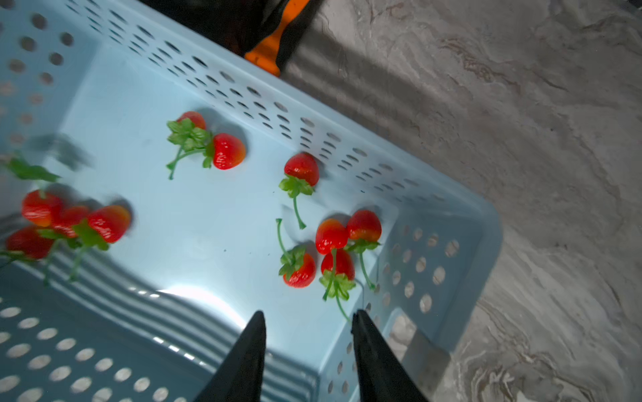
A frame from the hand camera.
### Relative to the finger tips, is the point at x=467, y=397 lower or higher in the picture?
lower

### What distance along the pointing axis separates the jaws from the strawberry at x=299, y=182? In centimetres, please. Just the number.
8.9

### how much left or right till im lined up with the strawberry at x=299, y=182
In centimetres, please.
left 1.1

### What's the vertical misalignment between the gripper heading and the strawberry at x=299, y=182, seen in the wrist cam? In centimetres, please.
up 2.5

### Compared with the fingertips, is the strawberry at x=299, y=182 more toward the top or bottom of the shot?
top

